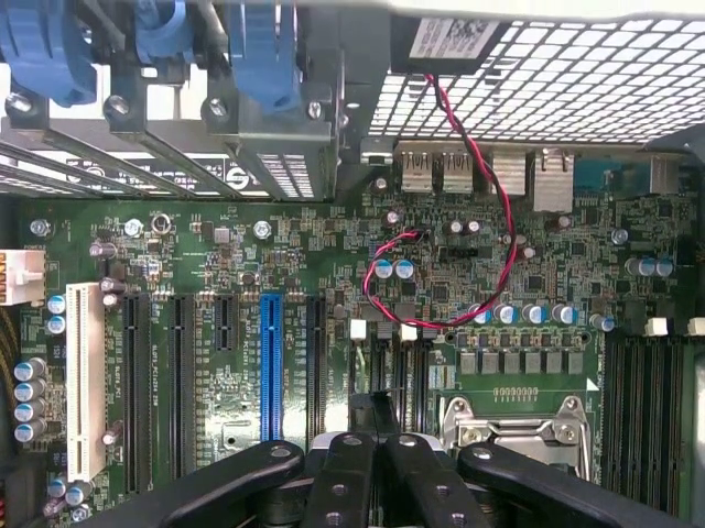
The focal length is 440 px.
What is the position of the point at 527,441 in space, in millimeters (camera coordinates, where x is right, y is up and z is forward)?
(83, -82, 204)

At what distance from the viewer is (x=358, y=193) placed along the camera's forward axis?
0.20 meters

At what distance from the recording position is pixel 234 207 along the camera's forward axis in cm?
20.0

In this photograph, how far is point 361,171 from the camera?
191mm

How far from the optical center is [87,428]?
18.7cm

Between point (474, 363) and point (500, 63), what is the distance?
139 mm

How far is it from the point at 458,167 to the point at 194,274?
128 mm

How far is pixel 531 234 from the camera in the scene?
207mm

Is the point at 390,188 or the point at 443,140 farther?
the point at 390,188

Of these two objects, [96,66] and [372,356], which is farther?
[372,356]

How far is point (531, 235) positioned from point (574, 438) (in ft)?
0.33

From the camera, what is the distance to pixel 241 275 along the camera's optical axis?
0.20 metres

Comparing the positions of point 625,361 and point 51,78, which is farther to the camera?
point 625,361

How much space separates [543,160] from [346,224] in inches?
3.48

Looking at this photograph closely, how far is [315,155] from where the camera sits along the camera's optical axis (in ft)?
0.35

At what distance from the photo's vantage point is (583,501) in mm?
82

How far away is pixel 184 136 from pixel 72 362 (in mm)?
133

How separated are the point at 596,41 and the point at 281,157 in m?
0.07

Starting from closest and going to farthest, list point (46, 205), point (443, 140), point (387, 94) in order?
point (387, 94), point (443, 140), point (46, 205)

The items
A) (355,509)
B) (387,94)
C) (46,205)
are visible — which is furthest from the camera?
(46,205)

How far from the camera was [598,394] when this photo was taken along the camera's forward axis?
211mm

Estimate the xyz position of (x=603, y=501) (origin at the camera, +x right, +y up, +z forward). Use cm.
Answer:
(4.8, -4.5, 8.2)

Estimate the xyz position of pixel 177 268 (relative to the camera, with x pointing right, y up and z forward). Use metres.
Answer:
(-0.080, 0.000, 0.200)
